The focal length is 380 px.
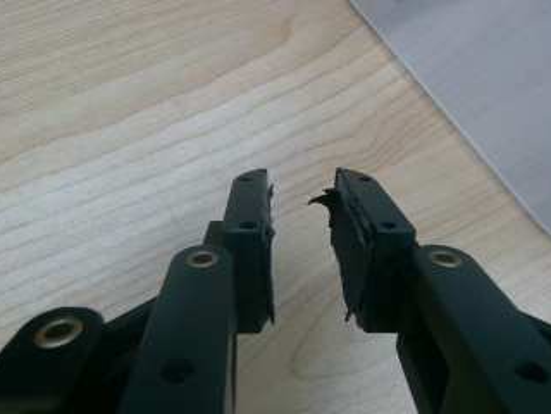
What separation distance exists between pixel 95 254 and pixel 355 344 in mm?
91

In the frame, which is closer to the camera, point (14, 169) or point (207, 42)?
point (14, 169)

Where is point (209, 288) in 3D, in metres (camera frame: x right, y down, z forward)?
(-0.012, 0.015, 0.066)

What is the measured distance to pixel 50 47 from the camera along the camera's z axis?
15.4 centimetres

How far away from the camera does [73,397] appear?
0.050m

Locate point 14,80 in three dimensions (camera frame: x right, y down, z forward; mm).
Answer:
(-104, -50, 147)

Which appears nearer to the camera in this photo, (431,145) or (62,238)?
(62,238)

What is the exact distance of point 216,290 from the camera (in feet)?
0.217

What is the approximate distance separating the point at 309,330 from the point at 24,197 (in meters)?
0.108

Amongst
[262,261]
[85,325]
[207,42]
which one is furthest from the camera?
[207,42]

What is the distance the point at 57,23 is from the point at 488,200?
0.631 ft

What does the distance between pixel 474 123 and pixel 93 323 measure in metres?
0.157

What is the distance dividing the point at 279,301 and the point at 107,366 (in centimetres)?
6.8

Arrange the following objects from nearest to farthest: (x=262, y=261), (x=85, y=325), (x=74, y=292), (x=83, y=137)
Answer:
(x=85, y=325)
(x=262, y=261)
(x=74, y=292)
(x=83, y=137)

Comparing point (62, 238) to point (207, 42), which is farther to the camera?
point (207, 42)

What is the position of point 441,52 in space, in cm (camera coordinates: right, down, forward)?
(7.5, -7.0, 16.9)

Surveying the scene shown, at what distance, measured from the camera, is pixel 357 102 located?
15.6cm

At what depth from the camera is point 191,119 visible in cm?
14.7

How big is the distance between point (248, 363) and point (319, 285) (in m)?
0.034

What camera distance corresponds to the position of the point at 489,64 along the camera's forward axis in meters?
0.169

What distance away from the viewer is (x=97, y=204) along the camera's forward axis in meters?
0.131

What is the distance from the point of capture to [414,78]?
16.3 centimetres

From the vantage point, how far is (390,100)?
0.158 meters
